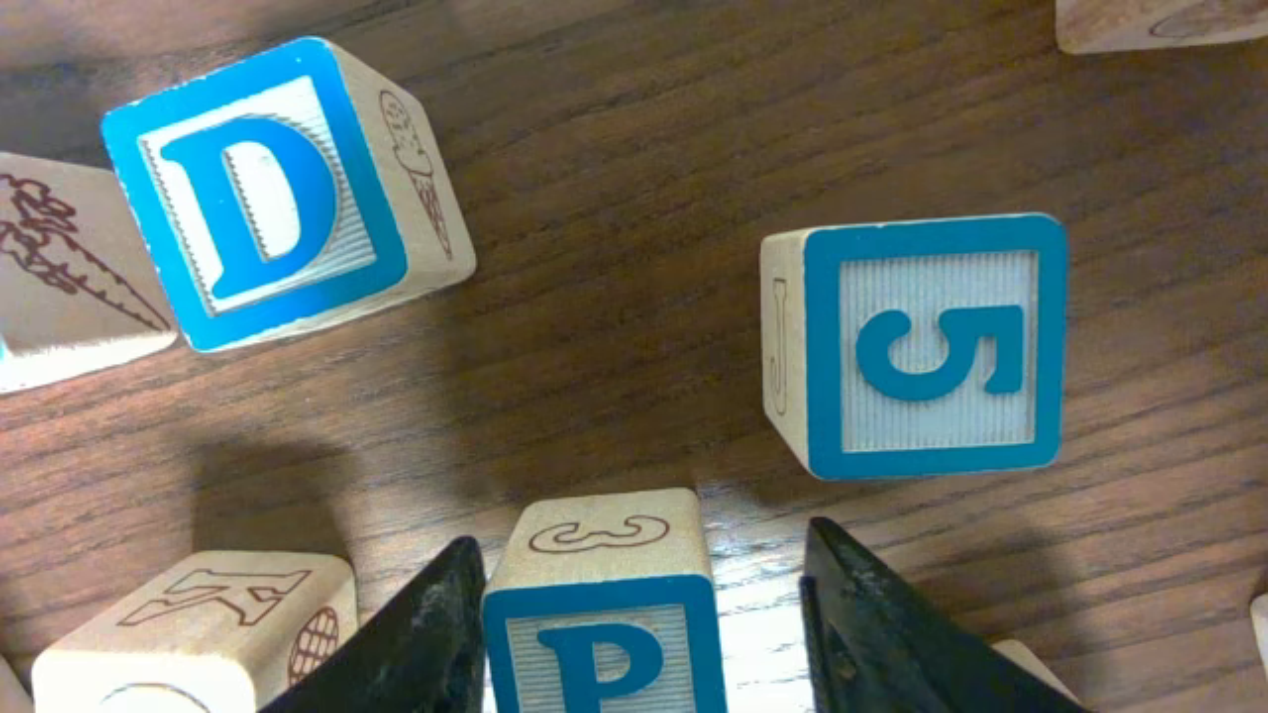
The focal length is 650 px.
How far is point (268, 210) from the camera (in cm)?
7.6
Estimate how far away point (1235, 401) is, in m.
0.103
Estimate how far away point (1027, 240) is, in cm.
7.2
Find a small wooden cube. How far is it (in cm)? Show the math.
Location: (601, 607)
Endpoints: (483, 619), (714, 598)
Apparent span = sqrt((714 - 483)**2 + (619 - 598)**2) = 232 px
Physical span ~ 2.9 cm
Depth = focal length * physical span / apparent span = 650 * 2.9 / 232 = 8.1 cm
